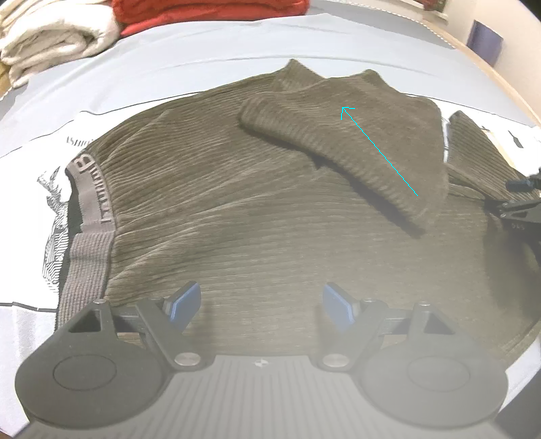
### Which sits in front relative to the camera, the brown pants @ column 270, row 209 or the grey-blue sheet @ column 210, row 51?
brown pants

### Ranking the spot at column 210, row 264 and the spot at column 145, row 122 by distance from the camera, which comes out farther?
spot at column 145, row 122

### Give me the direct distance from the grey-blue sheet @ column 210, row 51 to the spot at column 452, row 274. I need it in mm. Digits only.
600

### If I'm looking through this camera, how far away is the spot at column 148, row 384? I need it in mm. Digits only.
48

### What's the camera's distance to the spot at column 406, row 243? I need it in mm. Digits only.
233

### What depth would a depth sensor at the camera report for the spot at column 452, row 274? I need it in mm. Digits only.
219

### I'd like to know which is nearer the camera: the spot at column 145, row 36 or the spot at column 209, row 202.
spot at column 209, row 202

